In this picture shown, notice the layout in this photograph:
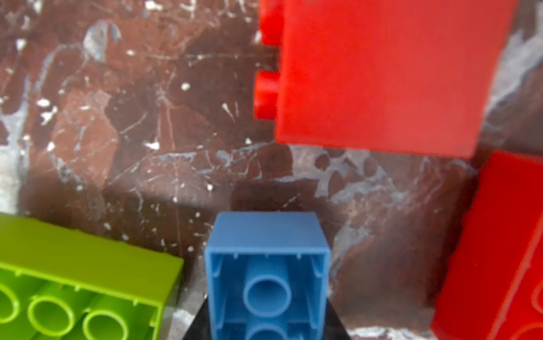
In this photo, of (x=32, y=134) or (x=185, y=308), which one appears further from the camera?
(x=185, y=308)

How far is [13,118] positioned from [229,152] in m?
0.069

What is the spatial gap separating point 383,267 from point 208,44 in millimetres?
93

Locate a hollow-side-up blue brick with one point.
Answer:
(267, 293)

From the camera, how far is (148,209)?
86 millimetres

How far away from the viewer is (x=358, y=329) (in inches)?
4.07

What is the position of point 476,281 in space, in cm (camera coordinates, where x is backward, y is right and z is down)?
(-7.8, 6.1, 3.1)

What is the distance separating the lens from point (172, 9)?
0.068 meters

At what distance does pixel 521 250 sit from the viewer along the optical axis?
66 mm

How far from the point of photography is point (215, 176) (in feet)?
0.273

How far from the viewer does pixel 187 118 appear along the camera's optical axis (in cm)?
7.7

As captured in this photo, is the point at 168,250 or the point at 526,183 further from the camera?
the point at 168,250

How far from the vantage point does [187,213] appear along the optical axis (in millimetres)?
87

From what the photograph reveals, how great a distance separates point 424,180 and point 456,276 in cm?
3.1

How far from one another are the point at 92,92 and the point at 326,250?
0.081 meters

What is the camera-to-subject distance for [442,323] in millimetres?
89

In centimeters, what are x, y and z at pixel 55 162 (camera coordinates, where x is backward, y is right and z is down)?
(-8.1, -7.2, -0.2)
